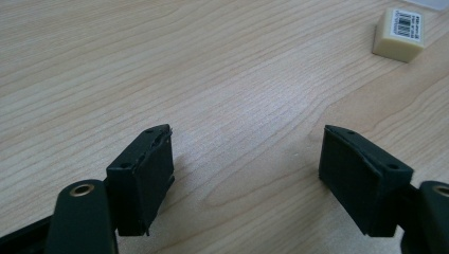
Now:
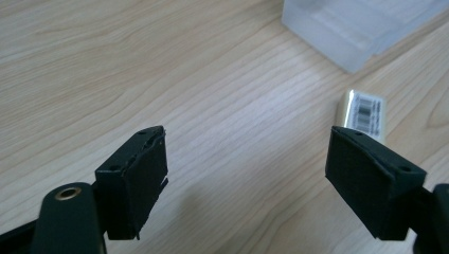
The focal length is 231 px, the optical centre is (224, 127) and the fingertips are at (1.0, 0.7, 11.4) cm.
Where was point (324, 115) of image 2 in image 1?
[364, 34]
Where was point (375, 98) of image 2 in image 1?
[414, 14]
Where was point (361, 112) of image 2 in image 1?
[401, 22]
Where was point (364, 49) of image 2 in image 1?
out of view
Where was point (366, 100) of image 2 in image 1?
[406, 15]
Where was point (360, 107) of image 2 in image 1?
[400, 19]
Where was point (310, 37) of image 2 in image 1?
out of view
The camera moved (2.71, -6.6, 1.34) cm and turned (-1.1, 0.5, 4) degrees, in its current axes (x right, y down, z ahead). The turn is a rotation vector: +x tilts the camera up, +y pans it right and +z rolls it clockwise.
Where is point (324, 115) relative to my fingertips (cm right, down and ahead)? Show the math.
Same point in image 1: (364, 34)
Lens distortion: small
Corrected for the turn = (364, 34) rotated by (1.1, -0.5, -4) degrees = (355, 20)
Disparity in y = 20 − 115 = -95 px
Pixels from centre = 20 − 127 = -107 px
Depth = (focal length × move down − pixels from centre × move ahead) / disparity = (231 × (-6.6) − (-107) × 1.34) / (-95) = (-1524.6 − (-143.38)) / (-95) = -1381.22 / (-95) = 14.5 cm
Right of the camera = (x − centre x) × depth / focal length = (324 − 224) × 14.5 / 231 = 6.3 cm
Down from the camera = (y − centre y) × depth / focal length = (115 − 127) × 14.5 / 231 = -0.8 cm
Offset = (right, down, depth) − fingertips = (6.3, -0.8, 14.5) − (1.0, 0.7, 11.4) = (5.3, -1.5, 3.1) cm
Between the fingers? no
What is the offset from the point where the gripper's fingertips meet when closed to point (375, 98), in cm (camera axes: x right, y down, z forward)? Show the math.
Same point in image 1: (414, 14)
Lens distortion: small
Corrected for the turn = (414, 14) rotated by (1.1, -0.5, -4) degrees = (404, -4)
Disparity in y = -4 − 98 = -102 px
Pixels from centre = -4 − 127 = -131 px
Depth = (focal length × move down − pixels from centre × move ahead) / disparity = (231 × (-6.6) − (-131) × 1.34) / (-102) = (-1524.6 − (-175.54)) / (-102) = -1349.06 / (-102) = 13.2 cm
Right of the camera = (x − centre x) × depth / focal length = (375 − 224) × 13.2 / 231 = 8.6 cm
Down from the camera = (y − centre y) × depth / focal length = (98 − 127) × 13.2 / 231 = -1.7 cm
Offset = (right, down, depth) − fingertips = (8.6, -1.7, 13.2) − (1.0, 0.7, 11.4) = (7.6, -2.4, 1.8) cm
Between the fingers? no
